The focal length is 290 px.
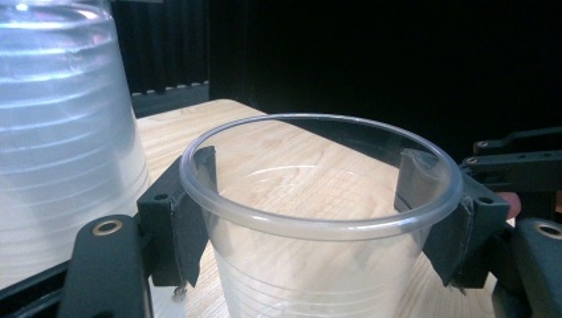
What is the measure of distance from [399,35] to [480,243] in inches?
35.21

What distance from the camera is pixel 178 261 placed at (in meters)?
0.074

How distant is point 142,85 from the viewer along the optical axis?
2132 mm

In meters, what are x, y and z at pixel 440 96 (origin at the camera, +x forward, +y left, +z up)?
(0.780, -0.435, 0.173)

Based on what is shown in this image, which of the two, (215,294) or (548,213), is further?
(215,294)

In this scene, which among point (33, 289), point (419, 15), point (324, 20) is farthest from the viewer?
point (324, 20)

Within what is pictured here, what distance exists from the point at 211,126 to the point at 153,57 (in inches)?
77.33

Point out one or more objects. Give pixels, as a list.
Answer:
- clear plastic cup (312, 278)

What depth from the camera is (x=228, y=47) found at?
1.380 metres

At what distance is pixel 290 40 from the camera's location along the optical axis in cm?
116.0

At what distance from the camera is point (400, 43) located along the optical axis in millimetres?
827

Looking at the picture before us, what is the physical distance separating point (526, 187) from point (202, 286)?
0.211 m

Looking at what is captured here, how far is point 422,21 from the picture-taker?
77.9 cm

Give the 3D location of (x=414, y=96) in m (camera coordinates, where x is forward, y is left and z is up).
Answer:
(0.833, -0.386, 0.184)

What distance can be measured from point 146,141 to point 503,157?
15.07 inches

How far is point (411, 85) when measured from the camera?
0.832 metres

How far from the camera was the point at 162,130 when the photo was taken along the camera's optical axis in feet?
1.372

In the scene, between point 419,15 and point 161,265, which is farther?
point 419,15
